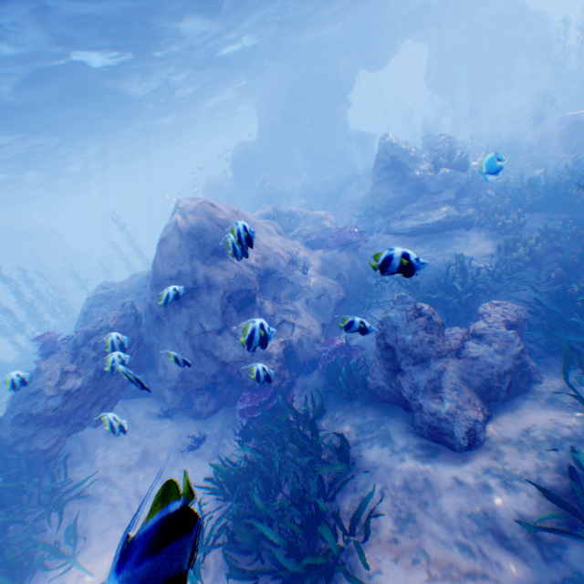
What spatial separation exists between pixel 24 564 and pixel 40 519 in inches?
28.7

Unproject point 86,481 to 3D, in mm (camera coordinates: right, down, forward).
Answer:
(-4985, 4587, 7074)

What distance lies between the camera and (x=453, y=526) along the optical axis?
13.6 ft

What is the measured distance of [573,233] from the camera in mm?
8891

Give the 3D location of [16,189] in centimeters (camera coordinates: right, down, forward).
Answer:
(-2691, -1004, 2856)

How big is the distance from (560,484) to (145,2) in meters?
18.4

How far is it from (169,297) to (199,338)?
2424 mm

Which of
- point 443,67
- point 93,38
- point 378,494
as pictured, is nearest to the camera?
point 378,494

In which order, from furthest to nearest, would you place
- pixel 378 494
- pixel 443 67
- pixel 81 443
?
pixel 443 67 → pixel 81 443 → pixel 378 494

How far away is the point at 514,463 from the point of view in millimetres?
4547

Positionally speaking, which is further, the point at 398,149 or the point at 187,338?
the point at 398,149

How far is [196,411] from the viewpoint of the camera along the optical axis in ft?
30.5

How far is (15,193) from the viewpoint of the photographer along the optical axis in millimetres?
30000

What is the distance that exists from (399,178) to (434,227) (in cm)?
415

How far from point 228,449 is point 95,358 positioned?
423 cm

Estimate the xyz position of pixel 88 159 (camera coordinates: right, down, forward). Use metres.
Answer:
(-20.33, -13.29, 29.23)

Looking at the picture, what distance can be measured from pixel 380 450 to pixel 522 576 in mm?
2387

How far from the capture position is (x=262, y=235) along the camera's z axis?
11555 millimetres

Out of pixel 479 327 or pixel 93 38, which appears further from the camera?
pixel 93 38

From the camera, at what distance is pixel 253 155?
94.4 ft

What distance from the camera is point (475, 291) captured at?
8992 mm

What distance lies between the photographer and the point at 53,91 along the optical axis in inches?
579

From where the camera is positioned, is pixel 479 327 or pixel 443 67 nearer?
pixel 479 327
